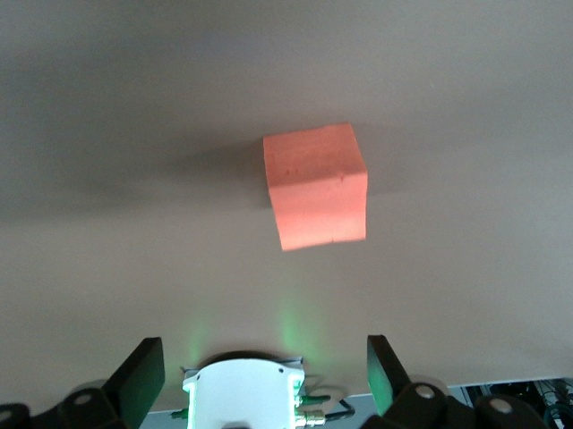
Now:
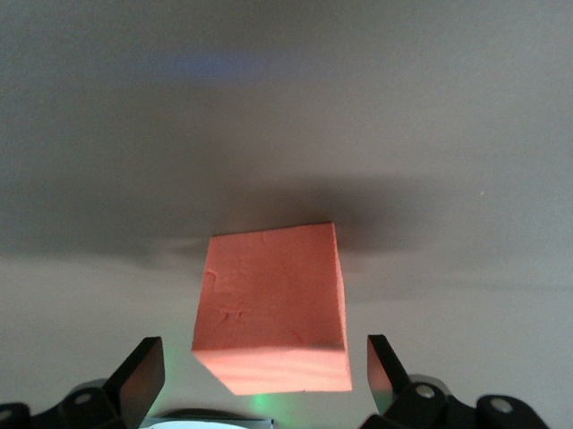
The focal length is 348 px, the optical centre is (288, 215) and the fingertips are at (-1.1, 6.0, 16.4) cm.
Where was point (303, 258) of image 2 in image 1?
[331, 139]
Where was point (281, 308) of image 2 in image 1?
[321, 163]
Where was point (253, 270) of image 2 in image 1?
[299, 149]
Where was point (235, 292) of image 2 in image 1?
[290, 160]
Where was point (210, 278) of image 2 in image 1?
[271, 156]
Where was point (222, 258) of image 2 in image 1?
[275, 146]
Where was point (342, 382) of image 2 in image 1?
[360, 222]
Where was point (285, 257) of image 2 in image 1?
[319, 141]
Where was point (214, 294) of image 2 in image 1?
[276, 163]
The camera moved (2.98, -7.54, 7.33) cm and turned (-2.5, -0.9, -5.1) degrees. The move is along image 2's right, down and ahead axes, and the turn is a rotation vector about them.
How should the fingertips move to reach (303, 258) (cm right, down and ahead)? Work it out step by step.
Same point in image 1: (331, 139)
Lens distortion: small
Without the rotation = (331, 139) rotated by (2.5, 0.9, 5.1) degrees = (344, 127)
Parallax in y = 127 − 258 = -131 px
Pixels from centre = 127 − 215 = -88 px
Depth = (focal length × move down − pixels from centre × move ahead) ÷ parallax = (348 × (-7.54) − (-88) × 7.33) ÷ (-131) = (-2623.92 − (-645.04)) ÷ (-131) = -1978.88 ÷ (-131) = 15.1 cm
Right of the camera = (x − centre x) × depth ÷ focal length = (303 − 288) × 15.1 ÷ 348 = 0.7 cm
Down from the camera = (y − centre y) × depth ÷ focal length = (258 − 215) × 15.1 ÷ 348 = 1.9 cm
Offset = (right, down, depth) − fingertips = (0.7, 1.9, 15.1) − (-1.1, 6.0, 16.4) = (1.8, -4.1, -1.3) cm
Is that point where the fingertips would close? no
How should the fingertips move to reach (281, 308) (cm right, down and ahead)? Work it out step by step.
Same point in image 1: (321, 163)
Lens distortion: small
Without the rotation = (321, 163) rotated by (2.5, 0.9, 5.1) degrees = (332, 151)
Parallax in y = 151 − 308 = -157 px
Pixels from centre = 151 − 215 = -64 px
Depth = (focal length × move down − pixels from centre × move ahead) ÷ parallax = (348 × (-7.54) − (-64) × 7.33) ÷ (-157) = (-2623.92 − (-469.12)) ÷ (-157) = -2154.8 ÷ (-157) = 13.7 cm
Right of the camera = (x − centre x) × depth ÷ focal length = (281 − 288) × 13.7 ÷ 348 = -0.3 cm
Down from the camera = (y − centre y) × depth ÷ focal length = (308 − 215) × 13.7 ÷ 348 = 3.7 cm
Offset = (right, down, depth) − fingertips = (-0.3, 3.7, 13.7) − (-1.1, 6.0, 16.4) = (0.8, -2.3, -2.7) cm
Is that point where the fingertips would close? no
